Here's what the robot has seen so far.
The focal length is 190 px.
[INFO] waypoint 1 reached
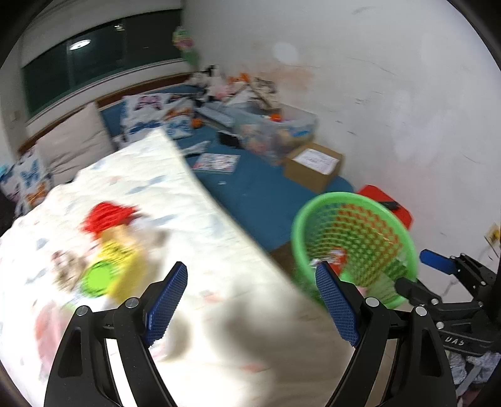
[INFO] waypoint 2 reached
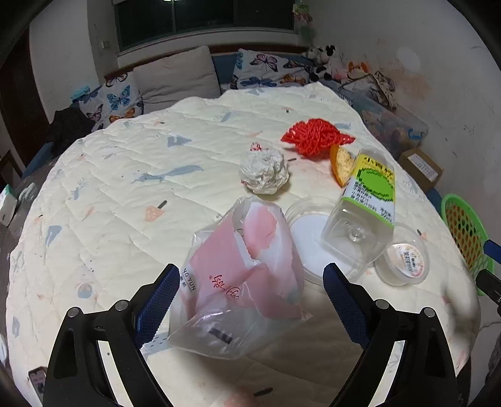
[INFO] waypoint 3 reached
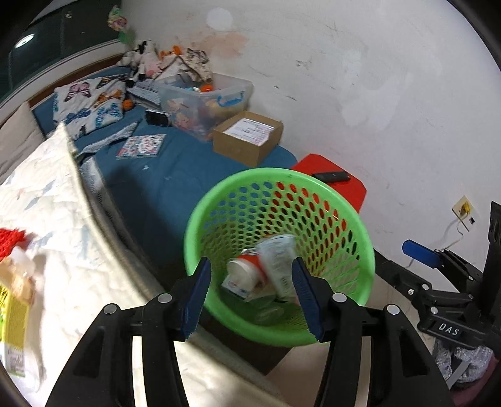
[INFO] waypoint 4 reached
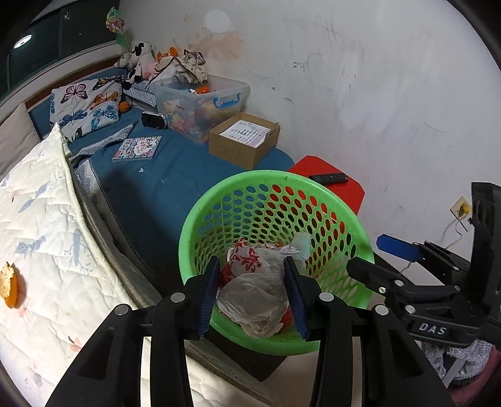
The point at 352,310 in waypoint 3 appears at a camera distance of 63 millimeters.
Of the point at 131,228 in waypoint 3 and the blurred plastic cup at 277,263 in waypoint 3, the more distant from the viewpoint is the point at 131,228 in waypoint 3.
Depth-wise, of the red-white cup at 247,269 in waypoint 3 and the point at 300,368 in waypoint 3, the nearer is the red-white cup at 247,269 in waypoint 3.
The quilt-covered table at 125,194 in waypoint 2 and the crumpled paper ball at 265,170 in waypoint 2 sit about 194 millimeters from each other.
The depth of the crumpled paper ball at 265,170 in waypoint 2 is 182 millimeters.
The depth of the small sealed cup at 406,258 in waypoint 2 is 157 millimeters.
